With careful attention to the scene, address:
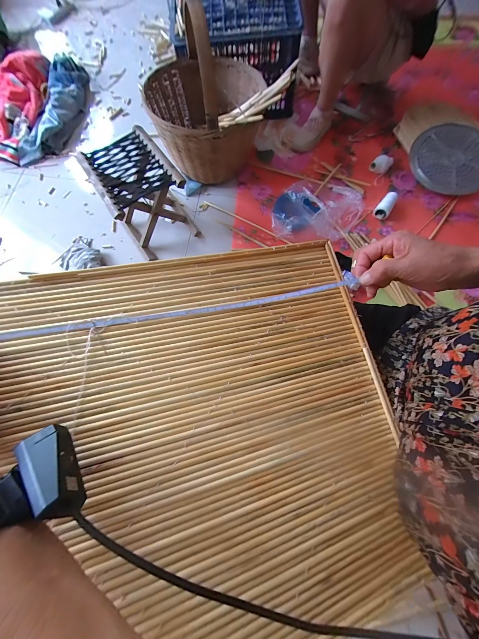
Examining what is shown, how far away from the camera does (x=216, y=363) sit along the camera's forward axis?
0.30m

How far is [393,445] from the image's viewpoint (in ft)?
1.00

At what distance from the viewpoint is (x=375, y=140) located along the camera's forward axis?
3.493ft

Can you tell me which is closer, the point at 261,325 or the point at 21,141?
the point at 261,325

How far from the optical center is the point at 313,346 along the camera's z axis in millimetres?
327

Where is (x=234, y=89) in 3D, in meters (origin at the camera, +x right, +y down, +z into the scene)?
(-0.017, -0.835, 0.847)

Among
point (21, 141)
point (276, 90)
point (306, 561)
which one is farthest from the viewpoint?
point (21, 141)

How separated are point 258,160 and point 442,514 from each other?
112.3 centimetres

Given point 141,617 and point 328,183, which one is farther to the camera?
point 328,183

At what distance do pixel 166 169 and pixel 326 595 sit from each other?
0.89 m

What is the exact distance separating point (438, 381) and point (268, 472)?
207 millimetres

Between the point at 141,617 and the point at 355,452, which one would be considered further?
the point at 355,452

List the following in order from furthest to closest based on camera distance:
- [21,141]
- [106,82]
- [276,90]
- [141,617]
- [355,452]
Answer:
[106,82] > [21,141] > [276,90] > [355,452] > [141,617]

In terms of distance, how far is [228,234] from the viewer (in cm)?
89.5

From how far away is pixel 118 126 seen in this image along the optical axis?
1039 mm

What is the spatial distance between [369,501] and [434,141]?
136.2 centimetres

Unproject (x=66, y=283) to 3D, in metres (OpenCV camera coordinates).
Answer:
(-0.225, -0.046, 0.304)

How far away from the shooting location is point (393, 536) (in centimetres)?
26.8

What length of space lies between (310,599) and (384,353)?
31.0 cm

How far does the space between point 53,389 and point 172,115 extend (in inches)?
40.94

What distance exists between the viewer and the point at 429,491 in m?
0.20

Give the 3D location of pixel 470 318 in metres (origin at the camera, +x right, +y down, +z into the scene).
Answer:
(0.242, -0.001, 0.243)

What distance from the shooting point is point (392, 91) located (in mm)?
1187
